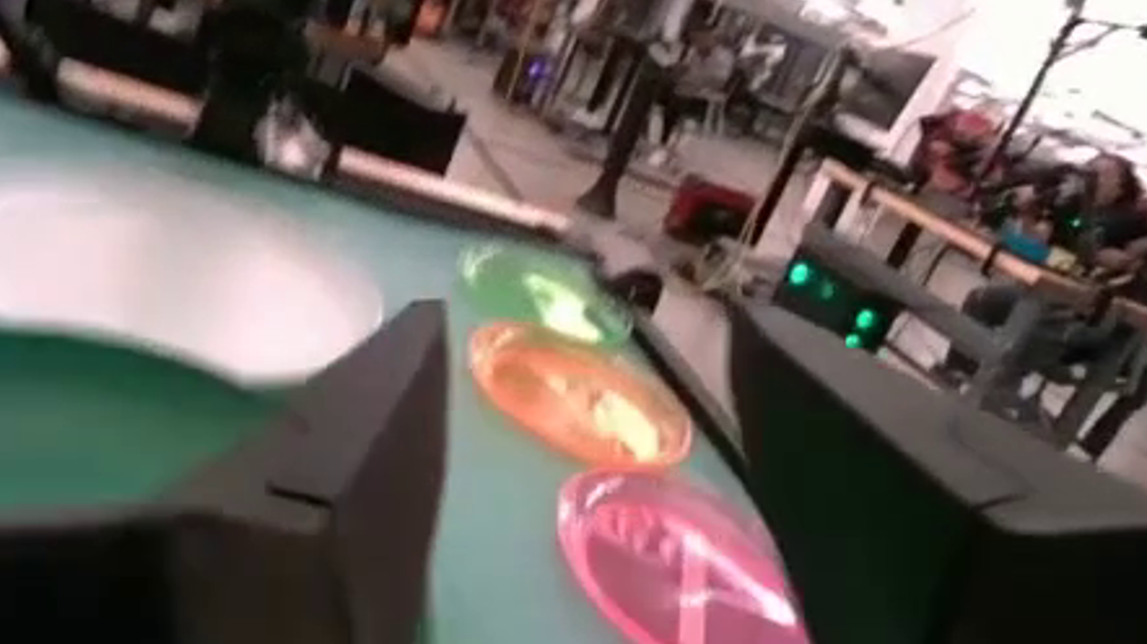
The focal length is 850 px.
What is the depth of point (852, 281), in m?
3.525
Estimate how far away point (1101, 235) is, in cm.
331.3
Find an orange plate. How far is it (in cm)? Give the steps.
Position in the image: (579, 398)
Endpoints: (471, 346), (687, 454)
Size in pixels = √((687 − 471)² + (454 − 346)²) = 241 px
Physical size ≈ 15.6 cm
Depth = focal length × physical size / size in pixels = 850 × 15.6 / 241 = 55.0 cm
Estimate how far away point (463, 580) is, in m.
0.357
